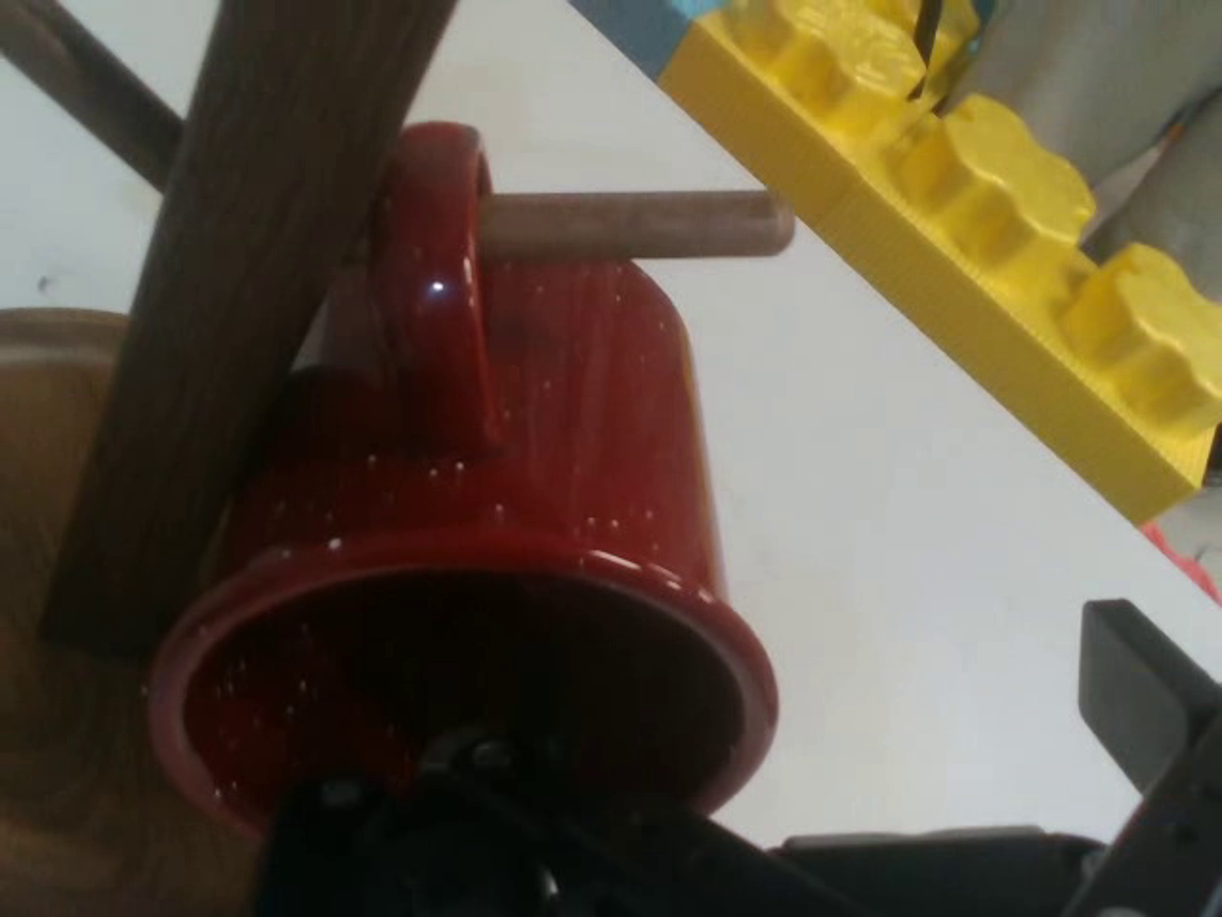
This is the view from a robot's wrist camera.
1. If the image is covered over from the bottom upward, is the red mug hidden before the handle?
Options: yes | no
yes
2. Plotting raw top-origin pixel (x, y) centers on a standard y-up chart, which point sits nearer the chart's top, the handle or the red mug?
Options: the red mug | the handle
the red mug
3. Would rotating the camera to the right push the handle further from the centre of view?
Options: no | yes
yes
